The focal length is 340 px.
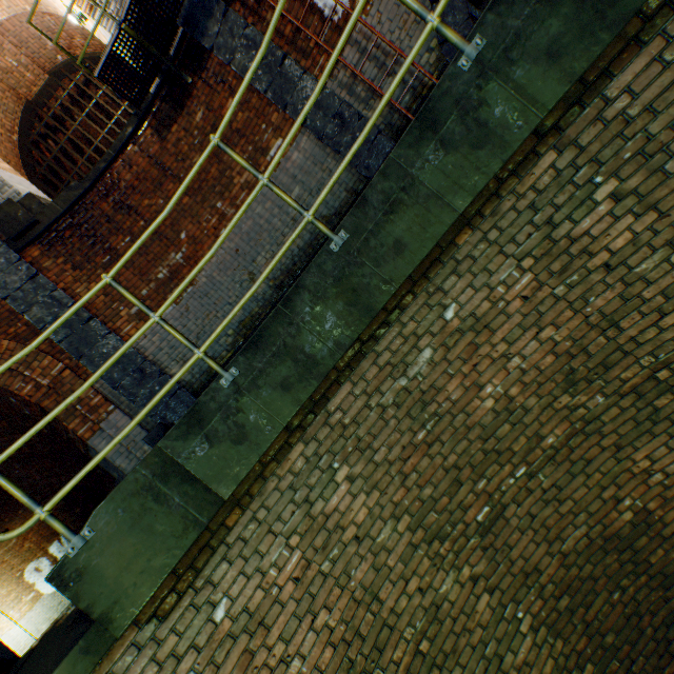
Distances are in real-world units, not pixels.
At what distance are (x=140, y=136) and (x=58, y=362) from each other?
169 inches

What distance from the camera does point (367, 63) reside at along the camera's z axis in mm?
5188

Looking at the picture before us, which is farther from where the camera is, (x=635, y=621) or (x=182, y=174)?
(x=182, y=174)

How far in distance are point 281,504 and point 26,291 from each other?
5.83m

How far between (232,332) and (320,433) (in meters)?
3.70

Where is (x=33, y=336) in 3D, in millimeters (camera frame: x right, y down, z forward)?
(-5068, -9, 5621)

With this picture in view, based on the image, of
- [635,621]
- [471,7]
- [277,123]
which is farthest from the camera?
[277,123]

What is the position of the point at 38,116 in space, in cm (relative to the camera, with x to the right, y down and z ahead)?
(-821, -607, 927)

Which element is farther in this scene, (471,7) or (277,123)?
(277,123)

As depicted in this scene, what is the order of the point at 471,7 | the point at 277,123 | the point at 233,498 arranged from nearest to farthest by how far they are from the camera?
the point at 233,498 < the point at 471,7 < the point at 277,123

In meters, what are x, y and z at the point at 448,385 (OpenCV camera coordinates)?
(1.03, 0.45, 3.12)

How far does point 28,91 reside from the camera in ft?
28.4

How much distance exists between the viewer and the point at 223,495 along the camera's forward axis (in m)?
2.61

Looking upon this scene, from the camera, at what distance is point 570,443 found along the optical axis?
3.09 m

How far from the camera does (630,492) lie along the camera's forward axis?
309 centimetres

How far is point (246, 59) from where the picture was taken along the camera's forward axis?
5477mm

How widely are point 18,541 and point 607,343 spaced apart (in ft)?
69.5

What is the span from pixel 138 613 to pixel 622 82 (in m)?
4.66

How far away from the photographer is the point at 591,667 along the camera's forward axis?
10.3ft

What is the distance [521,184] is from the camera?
102 inches

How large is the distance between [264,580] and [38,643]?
1.92 metres

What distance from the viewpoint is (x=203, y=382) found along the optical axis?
6023 millimetres
